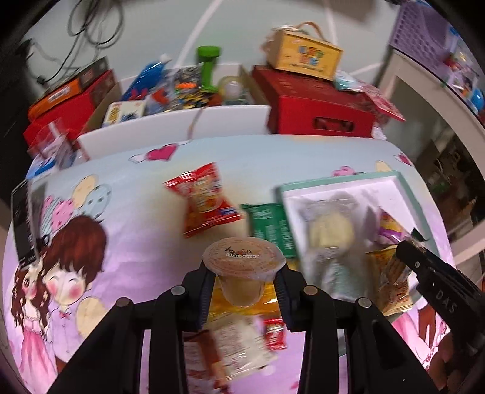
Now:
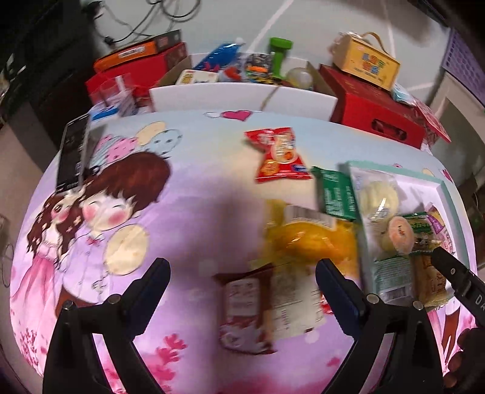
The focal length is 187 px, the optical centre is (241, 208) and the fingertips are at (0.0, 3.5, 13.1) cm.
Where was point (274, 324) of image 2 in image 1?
[226, 370]
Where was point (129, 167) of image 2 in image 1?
[72, 237]
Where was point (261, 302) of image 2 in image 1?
[206, 359]
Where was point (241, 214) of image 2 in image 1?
[176, 274]
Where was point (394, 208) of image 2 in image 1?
[345, 242]
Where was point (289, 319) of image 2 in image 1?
[240, 363]
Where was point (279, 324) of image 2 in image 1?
[231, 369]
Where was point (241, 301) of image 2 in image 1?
[191, 359]
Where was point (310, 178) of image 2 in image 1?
[241, 218]
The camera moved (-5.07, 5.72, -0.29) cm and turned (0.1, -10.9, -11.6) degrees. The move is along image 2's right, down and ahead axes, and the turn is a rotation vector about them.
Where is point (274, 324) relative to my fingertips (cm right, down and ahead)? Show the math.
Same point in image 1: (226, 370)
Lens distortion: too large to triangulate
Depth by eye ~ 14.2 cm
Right of the camera ~ 2.9 cm
Down from the camera ~ 10.3 cm
From the fingertips = (right, down, depth) - fingertips = (2.9, 10.3, 14.2) - (0.0, 3.5, 13.1) = (2.9, 6.8, 1.1) cm
Would the fingertips close on that exact spot? no
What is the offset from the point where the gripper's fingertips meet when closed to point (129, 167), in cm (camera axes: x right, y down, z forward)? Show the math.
Same point in image 1: (72, 237)
Lens distortion: too large to triangulate
Depth by eye ~ 24.8 cm
Right of the camera ~ -17.4 cm
Down from the camera ~ -6.3 cm
From the fingertips = (right, down, depth) - fingertips = (-17.4, -6.3, 24.8) - (0.0, 3.5, 13.1) = (-17.4, -9.8, 11.7) cm
Would the fingertips close on that exact spot? no
